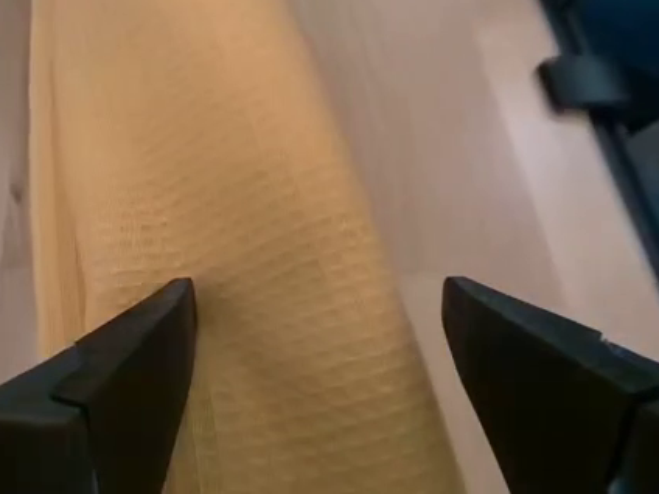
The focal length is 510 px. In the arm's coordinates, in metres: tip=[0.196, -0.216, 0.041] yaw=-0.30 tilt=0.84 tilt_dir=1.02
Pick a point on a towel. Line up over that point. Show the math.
Towel: pixel (219, 201)
Going straight down, the gripper lands at: (306, 317)
Gap right in the image ≈ -0.021 m
Gap up in the image ≈ 0.030 m
Image right, in the arm's axes = (cos(yaw), sin(yaw)) = (cos(-0.30), sin(-0.30)) = (0.955, -0.296)
Image up, in the arm's axes = (-sin(yaw), cos(yaw)) = (0.296, 0.955)
Move = gap right * image right + gap up * image up = -0.021 * (0.955, -0.296) + 0.030 * (0.296, 0.955) = (-0.011, 0.035) m
Target = tip + move = (0.196, -0.216) + (-0.011, 0.035) = (0.185, -0.181) m
Length of the move = sqrt((-0.011)^2 + 0.035^2) = 0.037 m
Lined up before the move (within 0.02 m)? 0.037 >= 0.02, so no
